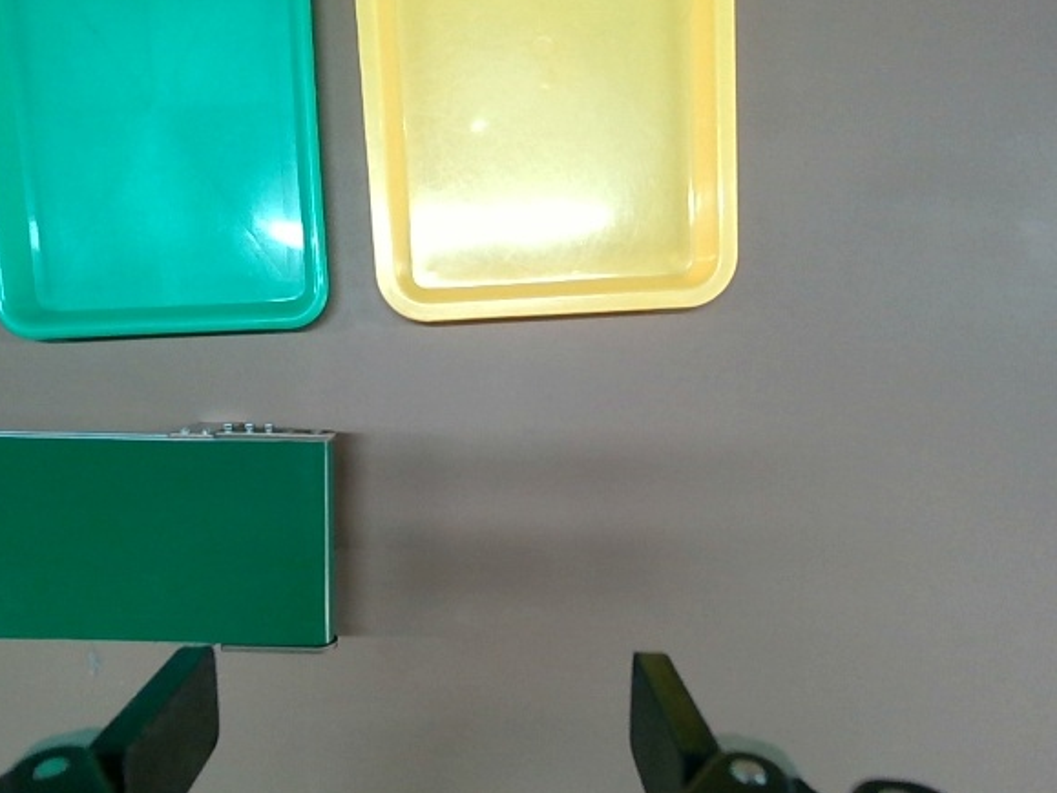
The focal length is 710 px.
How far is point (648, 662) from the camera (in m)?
0.142
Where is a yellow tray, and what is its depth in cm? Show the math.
Location: (552, 108)
Endpoints: (369, 146), (734, 146)
Span in pixels = 734 - 369 = 365 px
Real span ≈ 26.6 cm
Distance from the camera = focal length × real span / span in pixels = 710 × 26.6 / 365 = 51.7 cm
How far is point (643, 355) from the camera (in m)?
0.548
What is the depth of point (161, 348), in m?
0.550
